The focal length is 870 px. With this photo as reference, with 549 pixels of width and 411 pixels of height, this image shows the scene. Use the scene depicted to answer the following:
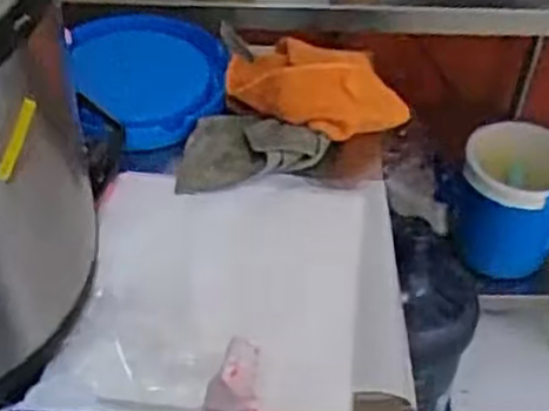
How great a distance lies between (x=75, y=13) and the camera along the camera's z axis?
42.23 inches

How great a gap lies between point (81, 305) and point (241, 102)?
318 millimetres

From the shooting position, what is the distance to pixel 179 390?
70.5 centimetres

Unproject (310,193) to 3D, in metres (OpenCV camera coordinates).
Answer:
(0.038, -0.013, 0.902)

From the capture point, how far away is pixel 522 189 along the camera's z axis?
1.575 meters

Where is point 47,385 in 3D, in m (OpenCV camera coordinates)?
(-0.179, 0.142, 0.683)

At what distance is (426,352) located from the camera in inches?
54.22

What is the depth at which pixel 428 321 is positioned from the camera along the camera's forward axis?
136.8cm

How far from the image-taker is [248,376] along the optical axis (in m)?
0.613

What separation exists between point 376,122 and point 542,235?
883mm

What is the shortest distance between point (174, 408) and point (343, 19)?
676mm

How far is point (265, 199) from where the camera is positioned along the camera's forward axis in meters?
0.894

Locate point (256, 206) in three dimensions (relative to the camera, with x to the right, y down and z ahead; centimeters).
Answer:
(-1.8, 0.1, 89.8)

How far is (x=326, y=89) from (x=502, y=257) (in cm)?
93.3

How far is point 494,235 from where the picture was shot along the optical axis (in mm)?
1711

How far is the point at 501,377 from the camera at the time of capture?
5.615 ft
